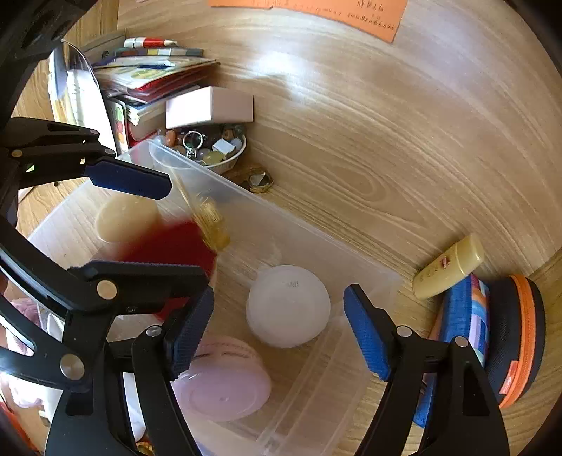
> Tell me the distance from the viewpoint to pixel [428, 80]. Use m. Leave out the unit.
0.115
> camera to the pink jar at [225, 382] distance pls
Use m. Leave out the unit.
0.094
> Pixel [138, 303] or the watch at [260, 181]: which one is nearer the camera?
pixel [138, 303]
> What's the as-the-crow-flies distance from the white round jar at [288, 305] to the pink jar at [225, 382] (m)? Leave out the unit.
0.076
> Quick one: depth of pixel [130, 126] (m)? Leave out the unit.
0.175
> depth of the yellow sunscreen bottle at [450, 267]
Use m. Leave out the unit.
0.172
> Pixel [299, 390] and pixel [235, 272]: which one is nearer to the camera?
pixel [299, 390]
